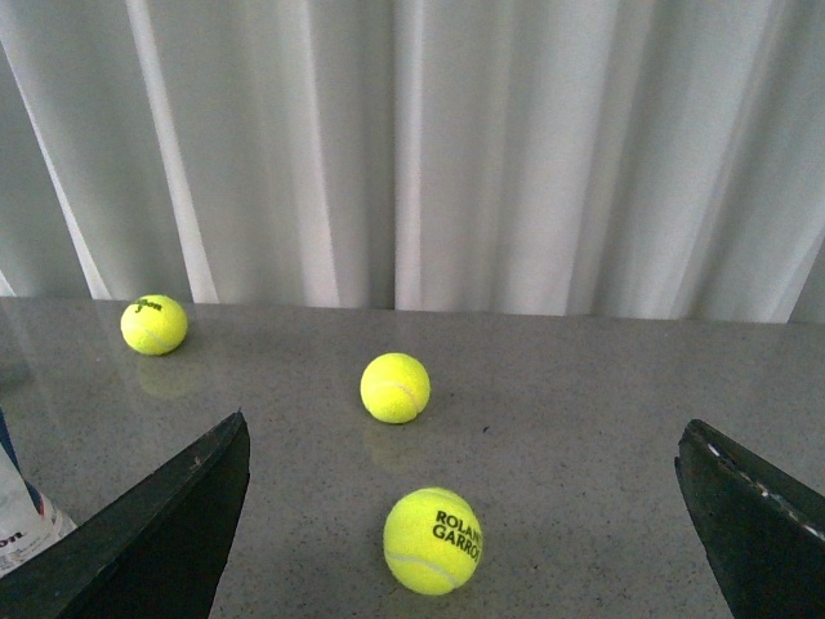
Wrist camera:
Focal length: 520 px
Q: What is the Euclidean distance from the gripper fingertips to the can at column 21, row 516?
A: About 32.3 centimetres
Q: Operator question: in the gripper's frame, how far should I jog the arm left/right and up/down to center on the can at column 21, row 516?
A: Left by 23.8 centimetres; down by 18.1 centimetres
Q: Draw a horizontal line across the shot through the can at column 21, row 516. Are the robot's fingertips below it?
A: No
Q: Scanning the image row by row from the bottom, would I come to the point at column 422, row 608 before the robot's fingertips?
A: Yes
